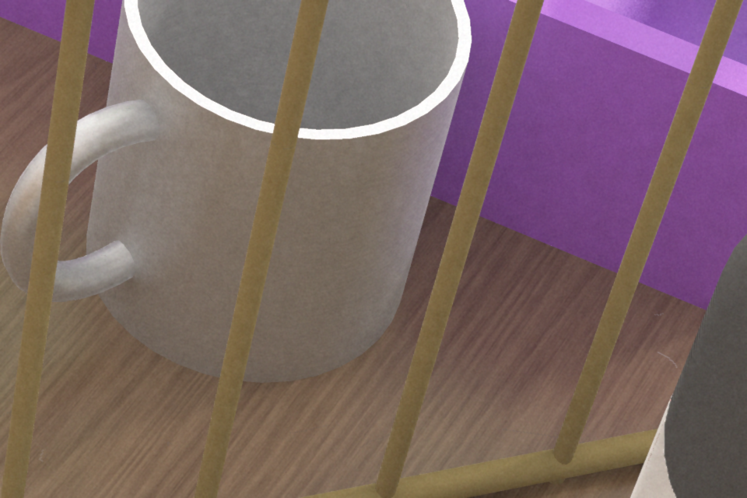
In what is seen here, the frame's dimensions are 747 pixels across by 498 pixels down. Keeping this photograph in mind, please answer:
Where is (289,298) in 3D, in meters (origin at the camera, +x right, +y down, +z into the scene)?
(-0.020, 0.012, 0.684)

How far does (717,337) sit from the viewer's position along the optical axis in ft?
1.606

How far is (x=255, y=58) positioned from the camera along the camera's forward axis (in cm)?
73.4

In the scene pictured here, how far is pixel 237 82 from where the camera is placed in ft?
2.427

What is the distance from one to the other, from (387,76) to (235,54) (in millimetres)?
41

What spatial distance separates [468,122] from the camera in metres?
0.738

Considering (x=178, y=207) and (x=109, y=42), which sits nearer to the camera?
(x=178, y=207)

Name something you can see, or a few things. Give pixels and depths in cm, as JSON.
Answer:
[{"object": "mug", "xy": [214, 170], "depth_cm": 65.5}]

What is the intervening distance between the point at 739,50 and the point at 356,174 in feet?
0.652

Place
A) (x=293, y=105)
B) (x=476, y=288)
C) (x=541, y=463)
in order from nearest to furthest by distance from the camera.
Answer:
(x=293, y=105), (x=541, y=463), (x=476, y=288)

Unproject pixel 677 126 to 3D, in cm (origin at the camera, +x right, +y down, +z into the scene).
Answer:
(6.5, -2.6, 61.0)

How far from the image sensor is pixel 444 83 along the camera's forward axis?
2.173ft

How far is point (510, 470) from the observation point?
69.1 centimetres

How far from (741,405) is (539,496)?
220mm

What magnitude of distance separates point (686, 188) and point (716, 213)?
1.0 cm

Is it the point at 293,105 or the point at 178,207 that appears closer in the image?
the point at 293,105

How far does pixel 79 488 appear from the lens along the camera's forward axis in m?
0.675

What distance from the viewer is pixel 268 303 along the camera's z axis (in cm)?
68.5
